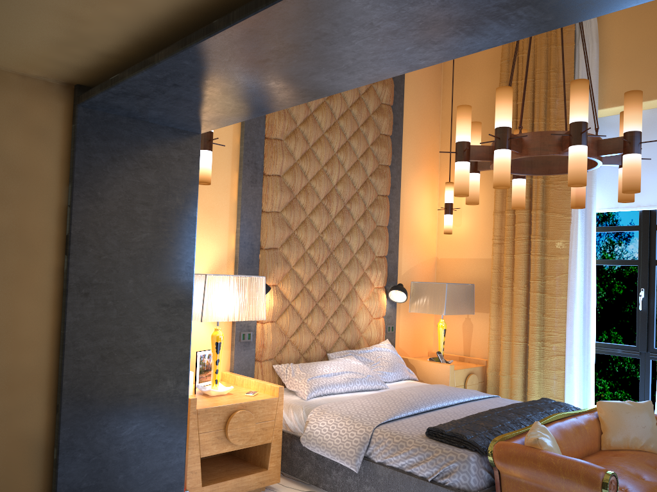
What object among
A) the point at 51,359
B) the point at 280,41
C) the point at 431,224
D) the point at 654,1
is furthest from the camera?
the point at 431,224

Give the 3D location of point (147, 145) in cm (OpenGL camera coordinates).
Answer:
(-81, 51, -256)

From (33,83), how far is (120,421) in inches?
57.0

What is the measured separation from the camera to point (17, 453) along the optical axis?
2.23 meters

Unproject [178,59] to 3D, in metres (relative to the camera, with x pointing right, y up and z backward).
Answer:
(-0.47, 0.62, -1.79)

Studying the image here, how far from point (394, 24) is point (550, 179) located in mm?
4045

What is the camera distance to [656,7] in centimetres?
469

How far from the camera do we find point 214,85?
2.02 meters

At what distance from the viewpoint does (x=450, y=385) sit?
5147 millimetres

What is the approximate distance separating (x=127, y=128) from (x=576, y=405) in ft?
13.9

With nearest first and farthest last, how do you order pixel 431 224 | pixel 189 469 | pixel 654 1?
1. pixel 189 469
2. pixel 654 1
3. pixel 431 224

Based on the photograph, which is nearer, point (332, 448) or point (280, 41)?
point (280, 41)

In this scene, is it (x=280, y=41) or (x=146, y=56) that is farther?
(x=146, y=56)

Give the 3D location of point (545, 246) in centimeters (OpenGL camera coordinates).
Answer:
(195, 10, -513)

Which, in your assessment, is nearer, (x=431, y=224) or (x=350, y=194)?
(x=350, y=194)

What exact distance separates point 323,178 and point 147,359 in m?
2.69

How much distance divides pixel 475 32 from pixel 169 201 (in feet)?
5.33

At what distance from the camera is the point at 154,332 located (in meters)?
2.58

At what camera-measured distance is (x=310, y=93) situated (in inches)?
81.3

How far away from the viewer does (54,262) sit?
2322mm

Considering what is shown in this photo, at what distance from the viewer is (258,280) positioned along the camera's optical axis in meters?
3.80

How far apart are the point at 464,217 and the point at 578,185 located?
3044 mm

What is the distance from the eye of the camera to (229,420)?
349 cm
